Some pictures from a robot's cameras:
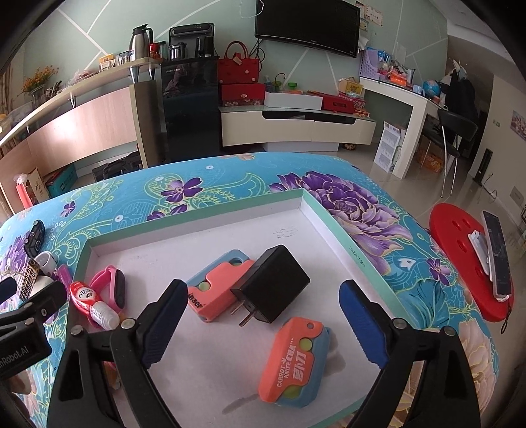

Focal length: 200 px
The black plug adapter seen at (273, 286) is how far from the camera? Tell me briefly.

14.9 cm, roughly.

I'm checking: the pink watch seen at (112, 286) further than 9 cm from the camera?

Yes

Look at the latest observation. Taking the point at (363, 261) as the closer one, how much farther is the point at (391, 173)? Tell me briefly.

124.0 cm farther.

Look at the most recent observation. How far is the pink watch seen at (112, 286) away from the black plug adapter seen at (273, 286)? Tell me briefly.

15.4 cm or so.

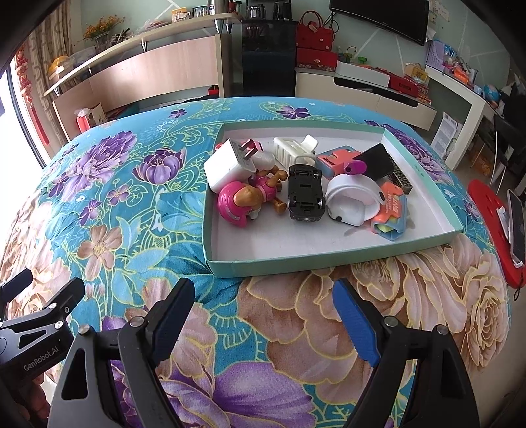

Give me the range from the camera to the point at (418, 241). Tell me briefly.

Roughly 15.4 cm.

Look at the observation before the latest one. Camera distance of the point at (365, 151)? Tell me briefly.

Approximately 169.4 cm.

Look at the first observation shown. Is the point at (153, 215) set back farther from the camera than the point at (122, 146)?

No

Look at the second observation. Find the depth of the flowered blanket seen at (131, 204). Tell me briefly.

22.0 cm, roughly.

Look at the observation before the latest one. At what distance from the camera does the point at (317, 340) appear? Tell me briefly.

Depth: 12.8 cm.

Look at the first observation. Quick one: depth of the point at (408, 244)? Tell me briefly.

I'd say 22.2 cm.

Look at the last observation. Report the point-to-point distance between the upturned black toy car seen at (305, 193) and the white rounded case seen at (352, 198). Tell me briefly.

Somewhere around 4.9 cm.

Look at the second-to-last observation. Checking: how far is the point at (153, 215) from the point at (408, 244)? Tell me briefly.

Best guess: 35.6 cm.

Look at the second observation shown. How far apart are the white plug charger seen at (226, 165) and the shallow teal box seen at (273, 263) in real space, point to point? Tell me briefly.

They're about 10.0 cm apart.

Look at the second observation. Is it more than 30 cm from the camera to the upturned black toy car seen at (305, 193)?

No

